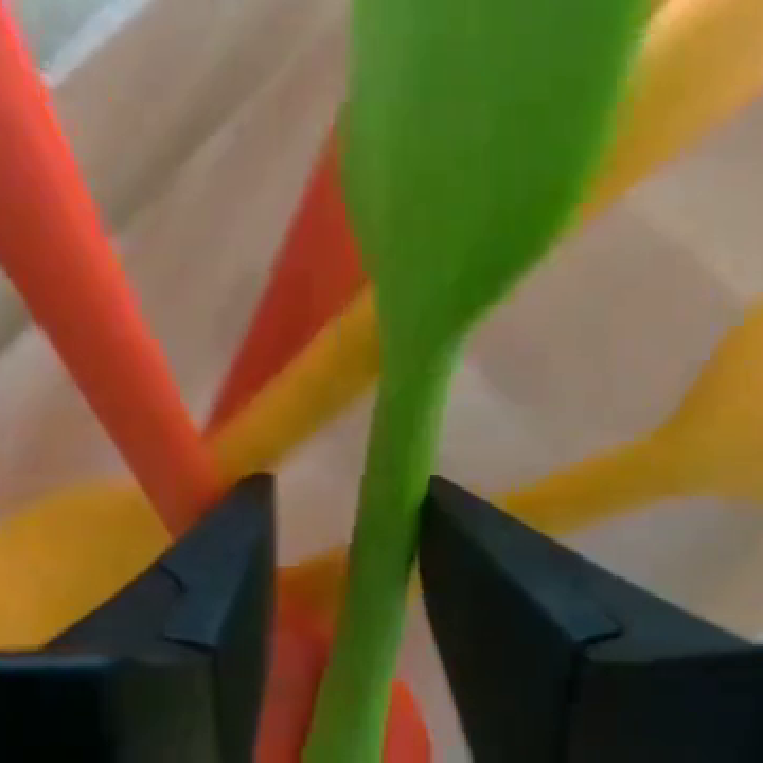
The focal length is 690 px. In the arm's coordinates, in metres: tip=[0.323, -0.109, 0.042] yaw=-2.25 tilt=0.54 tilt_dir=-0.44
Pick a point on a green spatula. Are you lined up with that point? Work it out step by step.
Green spatula: pixel (448, 276)
Where the gripper would land: (356, 497)
Gap right in the image ≈ 0.013 m
Gap up in the image ≈ 0.026 m
Image right, in the arm's axes = (cos(yaw), sin(yaw)) = (cos(-2.25), sin(-2.25)) = (-0.628, -0.778)
Image up, in the arm's axes = (-sin(yaw), cos(yaw)) = (0.778, -0.628)
Move = gap right · image right + gap up · image up = 0.013 · (-0.628, -0.778) + 0.026 · (0.778, -0.628) = (0.012, -0.026) m
Target = tip + move = (0.323, -0.109) + (0.012, -0.026) = (0.335, -0.135) m
Distance to move = √(0.012² + (-0.026)²) = 0.029 m
Lined up (within 0.02 m)? 0.029 ≥ 0.02, so no
